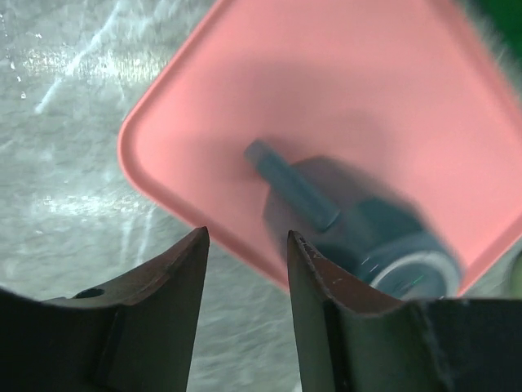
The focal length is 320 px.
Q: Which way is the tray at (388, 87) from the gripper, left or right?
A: right
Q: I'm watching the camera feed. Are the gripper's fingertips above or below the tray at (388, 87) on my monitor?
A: below
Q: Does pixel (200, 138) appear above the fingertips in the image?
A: yes
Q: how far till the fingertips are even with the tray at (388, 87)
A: 12.0 centimetres
